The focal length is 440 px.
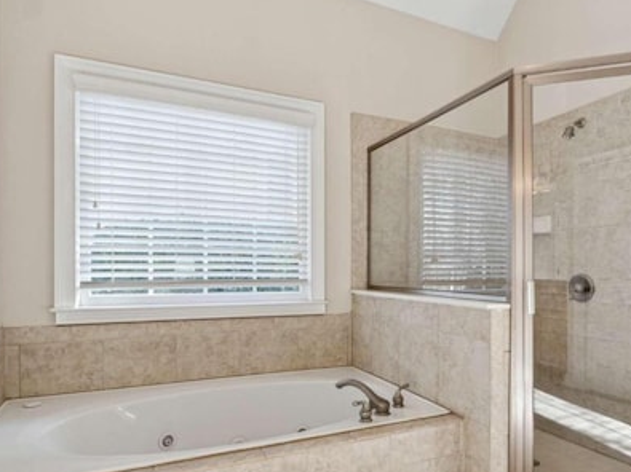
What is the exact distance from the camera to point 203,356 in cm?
233

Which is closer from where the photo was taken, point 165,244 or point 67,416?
point 67,416

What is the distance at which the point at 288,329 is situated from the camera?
2487mm

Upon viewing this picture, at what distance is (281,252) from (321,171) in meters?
0.53

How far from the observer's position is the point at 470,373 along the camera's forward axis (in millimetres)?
1612

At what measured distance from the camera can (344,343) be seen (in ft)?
8.49

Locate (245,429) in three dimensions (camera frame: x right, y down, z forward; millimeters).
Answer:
(-336, 960, 2167)

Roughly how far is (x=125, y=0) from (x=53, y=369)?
5.74 feet

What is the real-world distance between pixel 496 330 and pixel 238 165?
160 cm

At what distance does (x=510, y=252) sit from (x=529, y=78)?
0.66 m

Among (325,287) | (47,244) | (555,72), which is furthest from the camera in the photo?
(325,287)

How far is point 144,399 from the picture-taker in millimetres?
2064

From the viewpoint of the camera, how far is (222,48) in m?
2.50

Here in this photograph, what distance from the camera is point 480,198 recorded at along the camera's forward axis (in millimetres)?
1871

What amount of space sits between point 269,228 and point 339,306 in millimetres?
608

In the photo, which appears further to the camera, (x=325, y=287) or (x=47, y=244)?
(x=325, y=287)

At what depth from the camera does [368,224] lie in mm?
2698

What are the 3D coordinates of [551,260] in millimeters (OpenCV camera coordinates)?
(939, 98, 1646)

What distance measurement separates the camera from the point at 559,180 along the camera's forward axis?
175 centimetres

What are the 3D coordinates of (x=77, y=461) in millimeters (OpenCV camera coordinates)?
(-701, 681, 1375)

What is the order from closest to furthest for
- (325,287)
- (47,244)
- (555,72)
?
(555,72) < (47,244) < (325,287)

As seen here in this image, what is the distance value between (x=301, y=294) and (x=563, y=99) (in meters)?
1.63
